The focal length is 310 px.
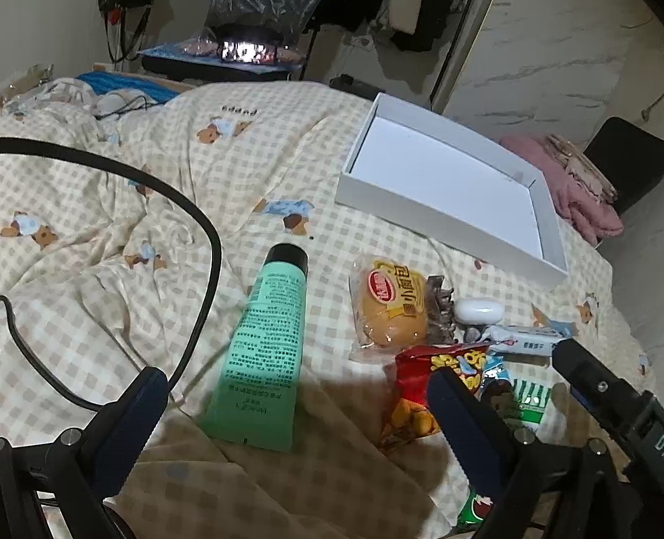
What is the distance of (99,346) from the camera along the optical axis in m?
0.14

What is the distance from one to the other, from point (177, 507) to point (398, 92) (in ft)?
6.32

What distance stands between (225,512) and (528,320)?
0.944 feet

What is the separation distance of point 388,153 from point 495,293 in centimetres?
20.1

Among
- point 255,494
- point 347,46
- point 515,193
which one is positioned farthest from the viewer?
point 347,46

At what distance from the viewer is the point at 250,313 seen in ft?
0.64

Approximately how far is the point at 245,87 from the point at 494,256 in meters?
0.40

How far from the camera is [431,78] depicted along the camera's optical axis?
1.44 meters

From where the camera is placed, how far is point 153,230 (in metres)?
0.28

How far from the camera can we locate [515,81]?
0.95 meters

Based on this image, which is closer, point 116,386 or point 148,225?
point 116,386

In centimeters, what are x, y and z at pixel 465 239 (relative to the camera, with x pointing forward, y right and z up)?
(28.2, 13.0, 2.9)

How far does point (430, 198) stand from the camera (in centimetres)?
32.6

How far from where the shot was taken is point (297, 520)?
0.10 metres

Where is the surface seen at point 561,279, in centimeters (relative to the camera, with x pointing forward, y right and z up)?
(26.8, 24.8, -0.7)

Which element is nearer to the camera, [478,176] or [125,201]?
[125,201]

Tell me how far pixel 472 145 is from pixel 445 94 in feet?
3.47

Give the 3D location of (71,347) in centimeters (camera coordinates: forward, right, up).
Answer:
(13.1, -15.1, -4.5)

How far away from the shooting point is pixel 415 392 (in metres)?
0.17

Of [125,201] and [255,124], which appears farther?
[255,124]

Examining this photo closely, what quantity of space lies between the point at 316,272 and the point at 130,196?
235mm

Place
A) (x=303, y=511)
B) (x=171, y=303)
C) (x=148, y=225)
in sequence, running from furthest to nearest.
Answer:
(x=148, y=225)
(x=171, y=303)
(x=303, y=511)

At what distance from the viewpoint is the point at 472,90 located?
3.441 ft
